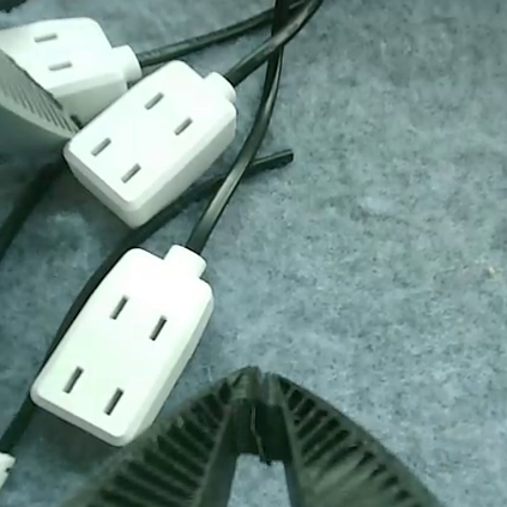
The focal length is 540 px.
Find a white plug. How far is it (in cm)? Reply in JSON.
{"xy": [146, 149], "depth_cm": 16.1}
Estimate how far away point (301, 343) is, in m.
0.169
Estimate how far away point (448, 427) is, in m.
0.167
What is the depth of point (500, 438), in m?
0.169
